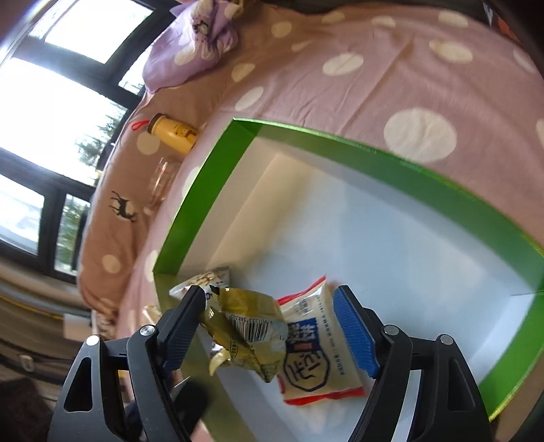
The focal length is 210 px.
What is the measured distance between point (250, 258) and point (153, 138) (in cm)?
46.3

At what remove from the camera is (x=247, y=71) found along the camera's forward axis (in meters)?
0.417

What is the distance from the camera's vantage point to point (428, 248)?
108 millimetres

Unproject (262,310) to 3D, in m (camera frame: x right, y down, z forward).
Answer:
(-0.005, 0.046, 0.119)

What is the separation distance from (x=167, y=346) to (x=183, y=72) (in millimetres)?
539

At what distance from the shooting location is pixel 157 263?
0.220 m

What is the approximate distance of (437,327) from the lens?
0.297 ft

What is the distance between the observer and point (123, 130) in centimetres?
45.1

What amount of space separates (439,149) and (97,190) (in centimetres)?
77.8

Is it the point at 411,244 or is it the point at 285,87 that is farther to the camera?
the point at 285,87

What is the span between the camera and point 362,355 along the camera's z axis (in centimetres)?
7.0

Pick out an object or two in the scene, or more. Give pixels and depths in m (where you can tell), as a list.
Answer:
- crumpled gold packet [248,333]: 0.109 m
- yellow bottle [173,134]: 0.429 m
- clear bottle [163,180]

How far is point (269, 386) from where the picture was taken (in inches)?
6.06

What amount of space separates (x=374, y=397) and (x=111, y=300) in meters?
0.827

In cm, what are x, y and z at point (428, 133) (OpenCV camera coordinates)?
(13.6, -8.6, 12.8)

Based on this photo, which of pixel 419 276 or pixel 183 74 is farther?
pixel 183 74

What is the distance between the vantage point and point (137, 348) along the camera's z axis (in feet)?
0.187

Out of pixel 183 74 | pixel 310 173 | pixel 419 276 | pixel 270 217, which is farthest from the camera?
pixel 183 74
